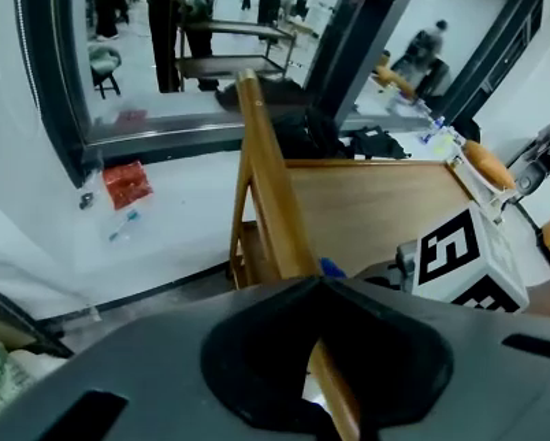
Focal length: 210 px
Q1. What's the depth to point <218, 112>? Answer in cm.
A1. Point <218, 112> sits about 75.8 centimeters away.

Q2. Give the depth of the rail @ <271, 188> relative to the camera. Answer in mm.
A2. 158 millimeters, roughly.

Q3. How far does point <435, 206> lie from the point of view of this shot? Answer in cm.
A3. About 41.3 centimeters from the camera.

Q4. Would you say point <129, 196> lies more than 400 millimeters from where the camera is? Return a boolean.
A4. True

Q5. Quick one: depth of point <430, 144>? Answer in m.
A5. It's 1.208 meters away.

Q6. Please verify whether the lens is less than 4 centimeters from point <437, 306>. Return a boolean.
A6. False

